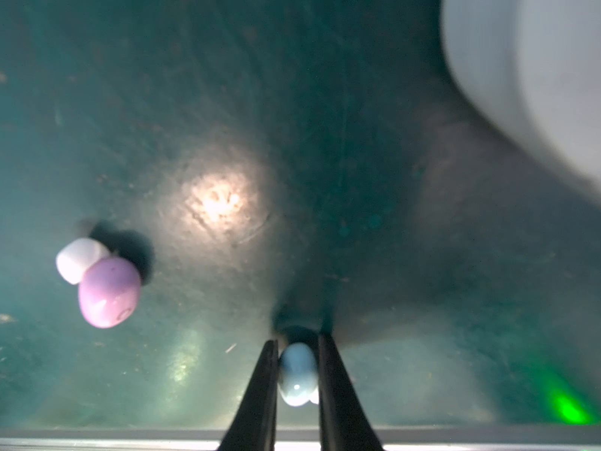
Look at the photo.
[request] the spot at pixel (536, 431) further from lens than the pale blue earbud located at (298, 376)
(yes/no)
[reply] Yes
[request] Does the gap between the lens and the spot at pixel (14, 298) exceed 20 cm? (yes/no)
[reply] No
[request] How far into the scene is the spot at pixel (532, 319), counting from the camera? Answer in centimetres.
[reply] 8 cm from the camera.
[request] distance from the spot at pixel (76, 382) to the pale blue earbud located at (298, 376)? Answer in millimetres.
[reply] roughly 140 mm
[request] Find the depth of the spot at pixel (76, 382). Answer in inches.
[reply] The depth is 6 in.
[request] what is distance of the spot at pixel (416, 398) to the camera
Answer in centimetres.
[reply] Roughly 12 cm.
